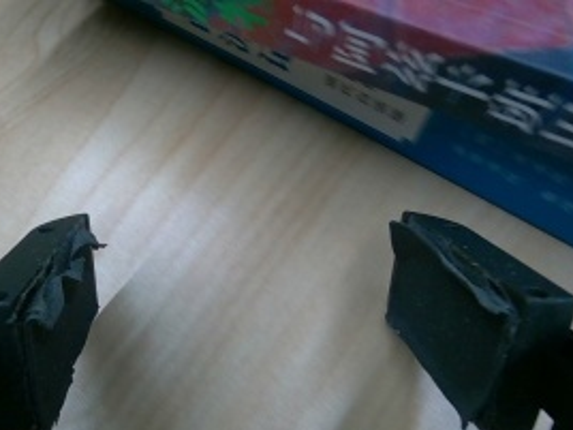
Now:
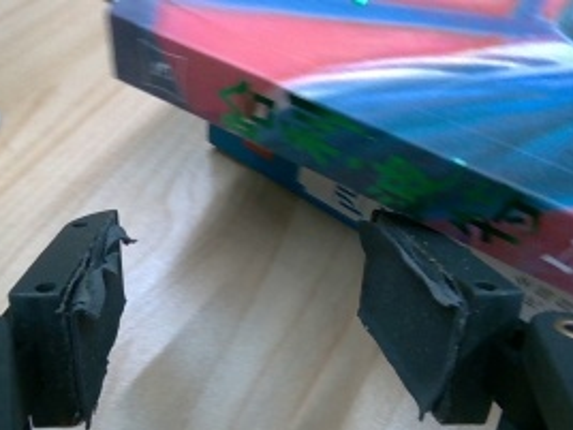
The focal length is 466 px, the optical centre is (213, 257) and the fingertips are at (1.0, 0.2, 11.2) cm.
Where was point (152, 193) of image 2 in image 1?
[24, 30]
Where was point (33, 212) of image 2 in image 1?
out of view
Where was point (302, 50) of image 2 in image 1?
out of view
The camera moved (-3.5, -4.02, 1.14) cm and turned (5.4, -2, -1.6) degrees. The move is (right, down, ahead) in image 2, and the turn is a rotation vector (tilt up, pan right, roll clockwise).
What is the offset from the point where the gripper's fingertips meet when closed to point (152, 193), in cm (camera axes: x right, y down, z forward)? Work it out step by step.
Same point in image 1: (24, 30)
Lens distortion: small
Corrected for the turn = (24, 30) rotated by (-5.4, 2, 1.6) degrees = (55, 80)
Parallax in y = 80 - 193 = -113 px
Pixels from centre = 80 - 257 = -177 px
Depth = (focal length × move down - pixels from centre × move ahead) / parallax = (466 × (-4.02) - (-177) × 1.14) / (-113) = (-1873.32 - (-201.78)) / (-113) = -1671.54 / (-113) = 14.8 cm
Right of the camera = (x - centre x) × depth / focal length = (152 - 213) × 14.8 / 466 = -1.9 cm
Down from the camera = (y - centre y) × depth / focal length = (193 - 257) × 14.8 / 466 = -2.0 cm
From the fingertips = (right, down, depth) - fingertips = (-1.9, -2.0, 14.8) - (1.0, 0.2, 11.2) = (-2.9, -2.2, 3.6) cm
Would the fingertips close on that exact spot? no
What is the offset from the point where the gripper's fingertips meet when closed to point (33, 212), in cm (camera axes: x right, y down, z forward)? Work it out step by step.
Same point in image 1: out of view, so can't triangulate
Depth by eye ≈ 14.4 cm
Right of the camera = (x - centre x) × depth / focal length = (33 - 213) × 14.4 / 466 = -5.6 cm
Down from the camera = (y - centre y) × depth / focal length = (212 - 257) × 14.4 / 466 = -1.4 cm
From the fingertips = (right, down, depth) - fingertips = (-5.6, -1.4, 14.4) - (1.0, 0.2, 11.2) = (-6.6, -1.6, 3.2) cm
Would the fingertips close on that exact spot? no
